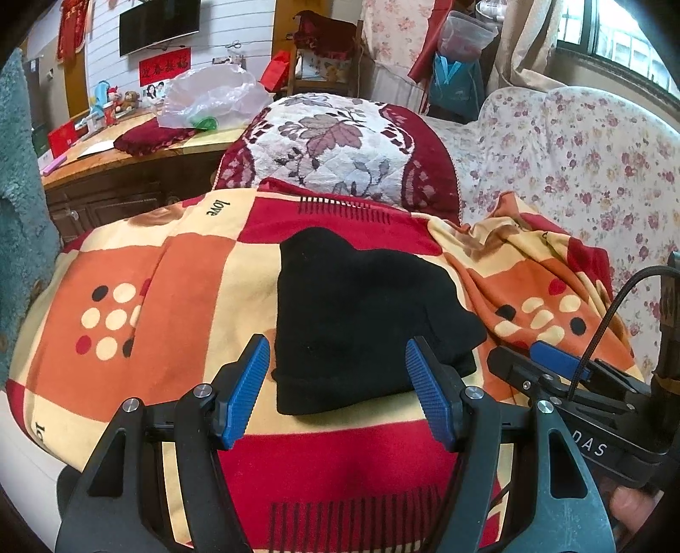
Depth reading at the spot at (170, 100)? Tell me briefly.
The spot at (170, 100) is at a depth of 560 millimetres.
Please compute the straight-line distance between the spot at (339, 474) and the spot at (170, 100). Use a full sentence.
The real-world distance between the spot at (339, 474) and the spot at (170, 100) is approximately 981 millimetres.
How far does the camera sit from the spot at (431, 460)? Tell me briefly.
The spot at (431, 460) sits 190 millimetres from the camera.
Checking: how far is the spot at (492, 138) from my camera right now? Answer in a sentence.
The camera's distance to the spot at (492, 138) comes out to 558 millimetres.
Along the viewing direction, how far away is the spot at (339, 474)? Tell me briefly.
The spot at (339, 474) is at a depth of 175 millimetres.
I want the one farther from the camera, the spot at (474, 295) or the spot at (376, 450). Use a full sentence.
Of the spot at (474, 295) and the spot at (376, 450), the more remote from the camera is the spot at (474, 295).
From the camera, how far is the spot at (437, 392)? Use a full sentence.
The range from the camera to the spot at (437, 392) is 78 millimetres.
